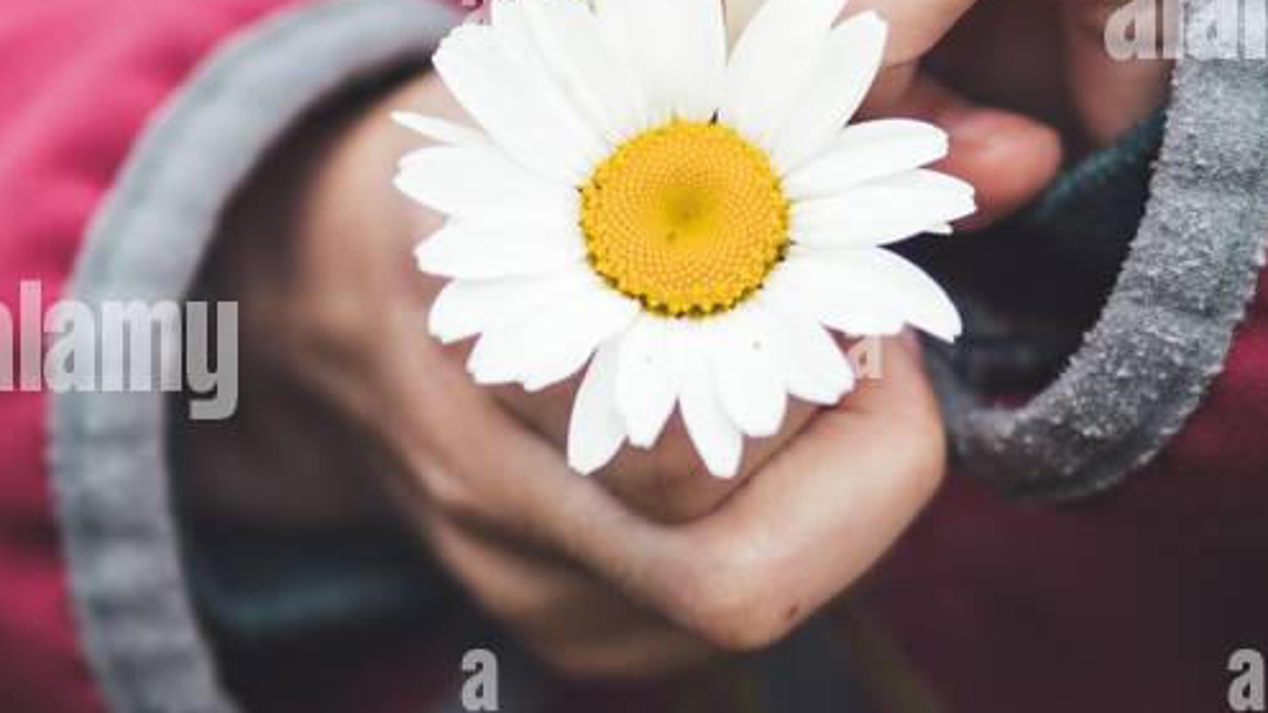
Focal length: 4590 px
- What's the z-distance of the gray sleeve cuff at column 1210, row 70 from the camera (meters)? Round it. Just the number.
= 0.44
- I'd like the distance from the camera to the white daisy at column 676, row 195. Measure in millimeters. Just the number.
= 422
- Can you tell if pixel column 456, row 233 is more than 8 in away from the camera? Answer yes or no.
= Yes.
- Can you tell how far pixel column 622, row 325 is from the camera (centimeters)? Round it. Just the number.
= 42
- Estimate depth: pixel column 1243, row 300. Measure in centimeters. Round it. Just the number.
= 44
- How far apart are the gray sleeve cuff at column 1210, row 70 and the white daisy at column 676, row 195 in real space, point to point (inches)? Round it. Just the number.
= 2
